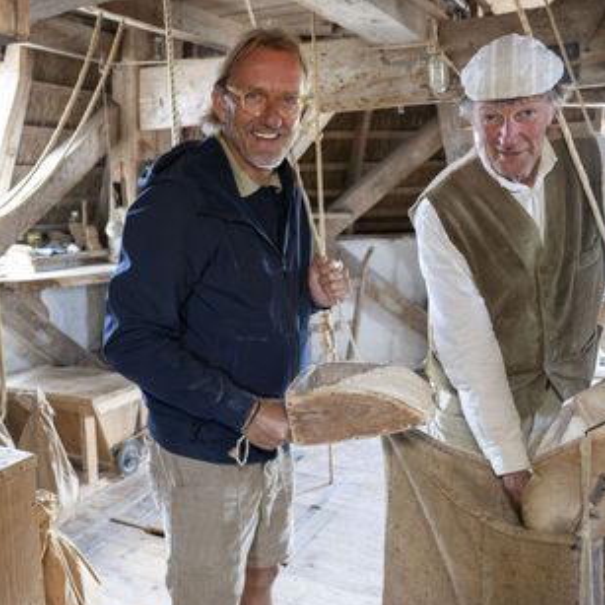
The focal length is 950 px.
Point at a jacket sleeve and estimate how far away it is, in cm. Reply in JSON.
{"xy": [160, 310], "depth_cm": 180.0}
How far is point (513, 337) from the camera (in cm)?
210.8
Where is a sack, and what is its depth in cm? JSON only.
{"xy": [48, 448], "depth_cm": 351.1}
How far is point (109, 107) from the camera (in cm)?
411.6
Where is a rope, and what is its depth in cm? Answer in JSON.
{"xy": [322, 203], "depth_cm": 236.1}
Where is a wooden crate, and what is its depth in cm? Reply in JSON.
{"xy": [85, 412], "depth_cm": 381.8}
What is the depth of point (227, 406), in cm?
178.2
